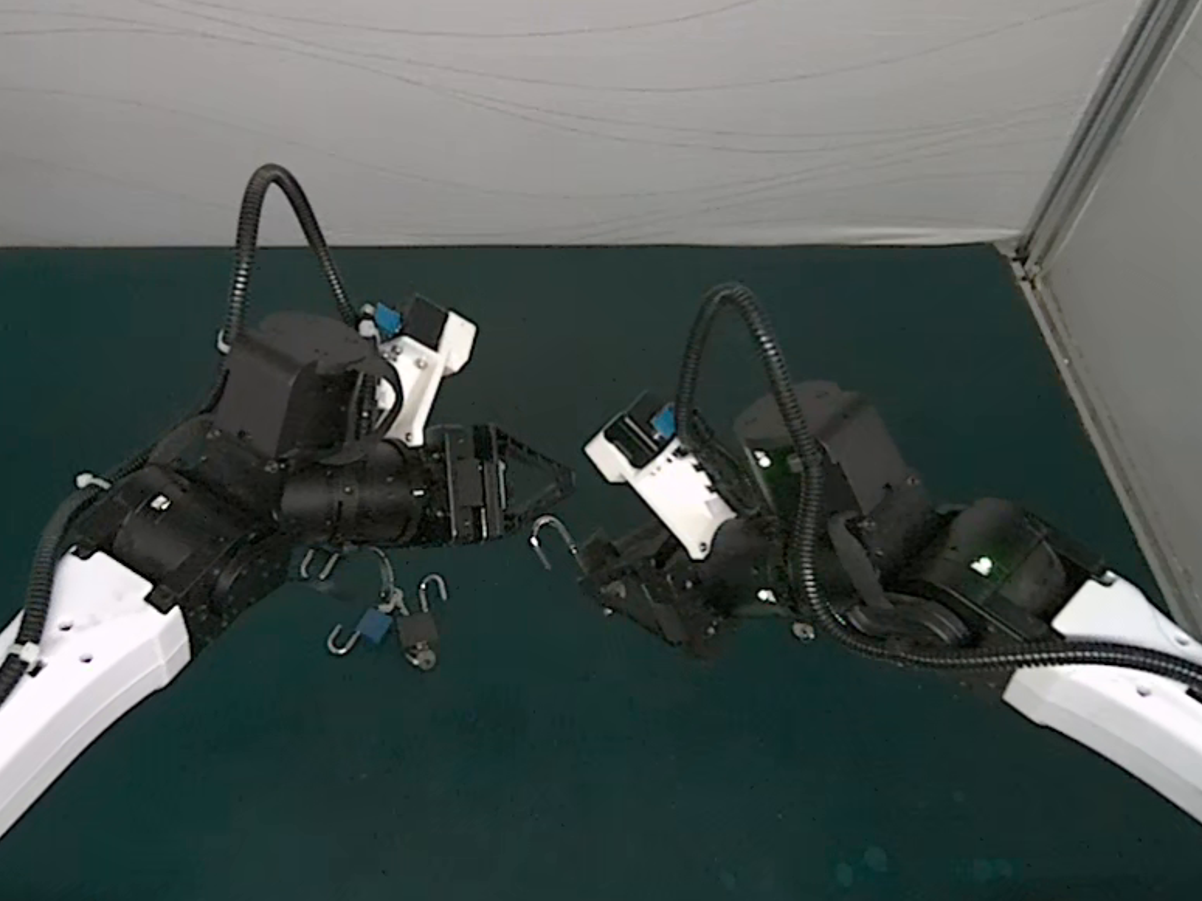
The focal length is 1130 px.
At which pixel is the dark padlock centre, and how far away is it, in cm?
(421, 648), 94.2 cm
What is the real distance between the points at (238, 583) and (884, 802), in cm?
59.4
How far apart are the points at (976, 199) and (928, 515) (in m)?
0.779
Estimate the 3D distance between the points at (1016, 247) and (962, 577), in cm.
89.4
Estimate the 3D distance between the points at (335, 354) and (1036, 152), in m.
0.940
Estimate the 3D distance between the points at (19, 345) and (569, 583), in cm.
70.2
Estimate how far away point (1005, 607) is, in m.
0.506
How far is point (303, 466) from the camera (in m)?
0.564
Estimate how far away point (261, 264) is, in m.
0.558
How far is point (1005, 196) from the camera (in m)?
1.233
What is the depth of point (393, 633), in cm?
94.6
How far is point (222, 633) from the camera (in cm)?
55.1
